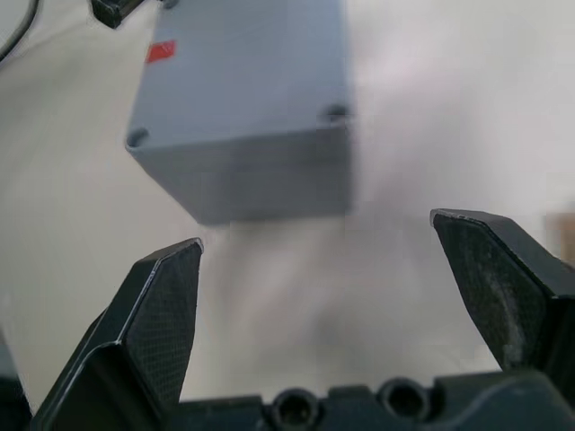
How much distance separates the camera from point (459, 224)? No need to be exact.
0.09 m.
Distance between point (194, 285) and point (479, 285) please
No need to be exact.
0.07 m.
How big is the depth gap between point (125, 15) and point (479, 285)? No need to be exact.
0.08 m.
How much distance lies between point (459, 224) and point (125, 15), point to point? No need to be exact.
0.17 m.
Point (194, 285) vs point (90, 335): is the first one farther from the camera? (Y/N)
Y.
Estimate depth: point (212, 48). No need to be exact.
0.12 m.
